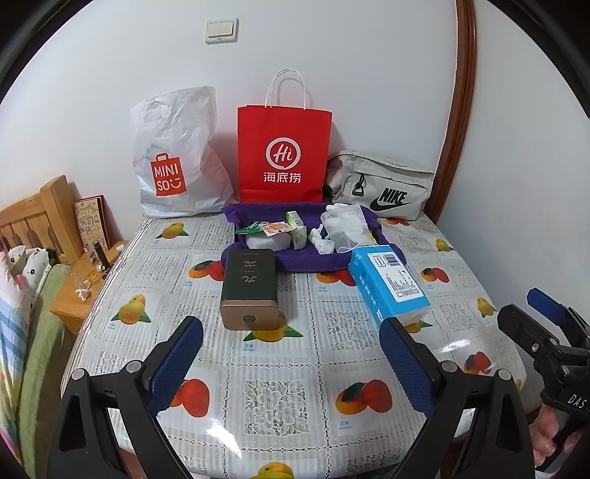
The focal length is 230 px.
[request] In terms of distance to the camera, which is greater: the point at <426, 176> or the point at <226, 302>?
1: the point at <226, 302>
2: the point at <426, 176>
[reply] 2
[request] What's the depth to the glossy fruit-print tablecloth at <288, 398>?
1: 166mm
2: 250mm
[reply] 2
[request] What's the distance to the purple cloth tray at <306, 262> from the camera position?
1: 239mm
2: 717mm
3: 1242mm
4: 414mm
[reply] 4
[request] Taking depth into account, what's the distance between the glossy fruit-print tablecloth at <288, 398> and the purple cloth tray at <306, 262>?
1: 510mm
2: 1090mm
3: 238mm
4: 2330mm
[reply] 3
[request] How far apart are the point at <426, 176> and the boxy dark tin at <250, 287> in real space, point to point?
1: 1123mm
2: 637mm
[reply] 2
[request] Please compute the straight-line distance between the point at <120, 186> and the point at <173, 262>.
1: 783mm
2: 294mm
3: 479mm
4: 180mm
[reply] 3
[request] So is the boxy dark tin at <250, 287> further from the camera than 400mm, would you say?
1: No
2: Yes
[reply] 1
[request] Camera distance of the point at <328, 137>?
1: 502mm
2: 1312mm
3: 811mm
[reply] 1
